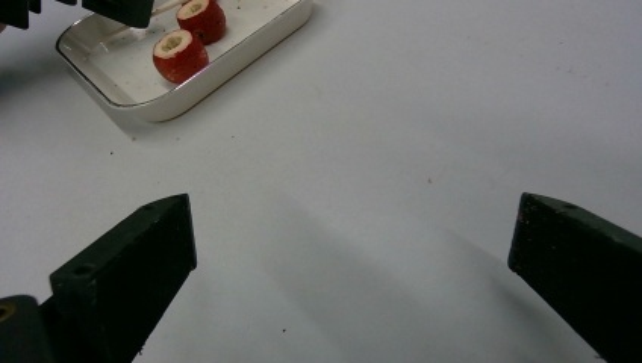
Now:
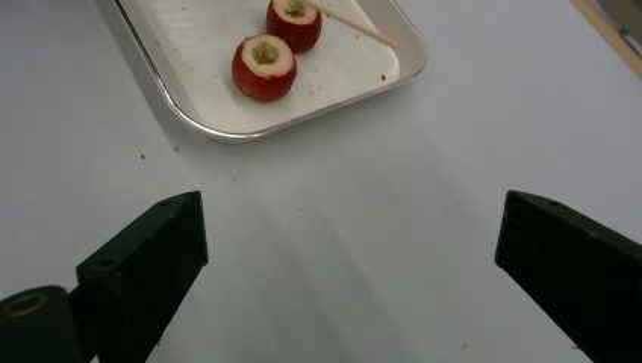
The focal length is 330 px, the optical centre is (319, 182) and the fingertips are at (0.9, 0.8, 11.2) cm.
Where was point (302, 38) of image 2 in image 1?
[205, 25]
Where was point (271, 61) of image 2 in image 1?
[176, 45]
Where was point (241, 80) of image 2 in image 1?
[163, 70]
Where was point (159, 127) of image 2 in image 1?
[121, 132]
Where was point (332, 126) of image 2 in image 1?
[254, 72]
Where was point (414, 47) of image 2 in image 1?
out of view
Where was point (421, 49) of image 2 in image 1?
out of view
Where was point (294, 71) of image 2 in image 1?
[195, 43]
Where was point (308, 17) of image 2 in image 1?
[203, 7]
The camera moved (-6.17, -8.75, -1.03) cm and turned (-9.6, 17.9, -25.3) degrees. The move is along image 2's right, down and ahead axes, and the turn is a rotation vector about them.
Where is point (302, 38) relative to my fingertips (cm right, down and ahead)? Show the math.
In image 1: (205, 25)
Lens distortion: small
Corrected for the turn = (205, 25) rotated by (9.6, -17.9, 25.3) degrees = (173, -150)
Parallax in y = -150 - 38 = -188 px
Pixels from centre = -150 - 182 = -332 px
Depth = (focal length * move down - pixels from centre * move ahead) / parallax = (330 * (-8.75) - (-332) * (-1.03)) / (-188) = (-2887.5 - 341.96) / (-188) = -3229.46 / (-188) = 17.2 cm
Right of the camera = (x - centre x) * depth / focal length = (302 - 319) * 17.2 / 330 = -0.9 cm
Down from the camera = (y - centre y) * depth / focal length = (38 - 182) * 17.2 / 330 = -7.5 cm
From the fingertips = (right, down, depth) - fingertips = (-0.9, -7.5, 17.2) - (0.9, 0.8, 11.2) = (-1.8, -8.3, 6.0) cm
Between the fingers? no
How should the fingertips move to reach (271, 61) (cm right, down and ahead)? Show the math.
In image 1: (176, 45)
Lens distortion: small
Corrected for the turn = (176, 45) rotated by (9.6, -17.9, 25.3) degrees = (124, -152)
Parallax in y = -152 - 61 = -213 px
Pixels from centre = -152 - 182 = -334 px
Depth = (focal length * move down - pixels from centre * move ahead) / parallax = (330 * (-8.75) - (-334) * (-1.03)) / (-213) = (-2887.5 - 344.02) / (-213) = -3231.52 / (-213) = 15.2 cm
Right of the camera = (x - centre x) * depth / focal length = (271 - 319) * 15.2 / 330 = -2.2 cm
Down from the camera = (y - centre y) * depth / focal length = (61 - 182) * 15.2 / 330 = -5.6 cm
From the fingertips = (right, down, depth) - fingertips = (-2.2, -5.6, 15.2) - (0.9, 0.8, 11.2) = (-3.1, -6.4, 4.0) cm
Between the fingers? no
